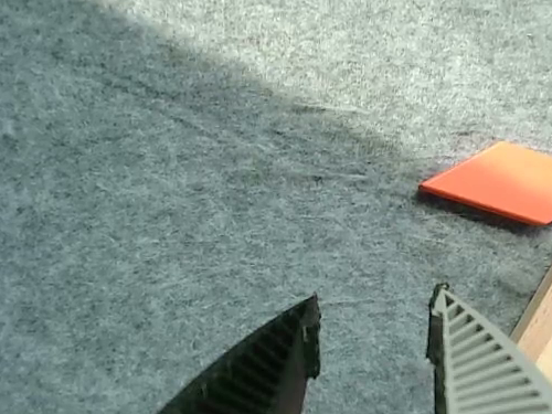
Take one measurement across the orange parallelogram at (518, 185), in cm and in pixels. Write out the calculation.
True size: about 2.6 cm
Opposite edges: (509, 216), (530, 149)
Size in pixels = sqrt((530 - 509)^2 + (216 - 149)^2) = 70 px
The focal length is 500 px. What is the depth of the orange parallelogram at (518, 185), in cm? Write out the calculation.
Depth = focal length * true size / size in pixels = 500 * 2.6 / 70 = 18.6 cm
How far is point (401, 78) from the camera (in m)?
0.19
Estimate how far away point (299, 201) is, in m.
0.18
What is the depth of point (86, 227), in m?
0.18
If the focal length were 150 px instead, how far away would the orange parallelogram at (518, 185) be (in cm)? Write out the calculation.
Depth = focal length * true size / size in pixels = 150 * 2.6 / 70 = 5.6 cm
